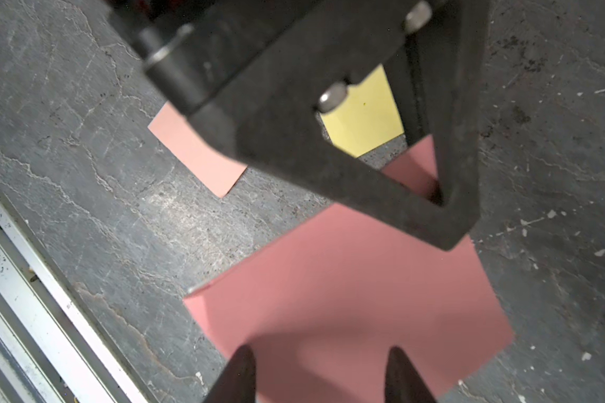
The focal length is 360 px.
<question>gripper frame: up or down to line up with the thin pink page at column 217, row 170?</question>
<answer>down</answer>
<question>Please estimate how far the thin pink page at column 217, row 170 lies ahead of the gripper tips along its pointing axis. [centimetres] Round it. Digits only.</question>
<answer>16</answer>
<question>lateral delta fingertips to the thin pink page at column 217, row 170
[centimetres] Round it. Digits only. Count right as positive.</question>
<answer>-8</answer>
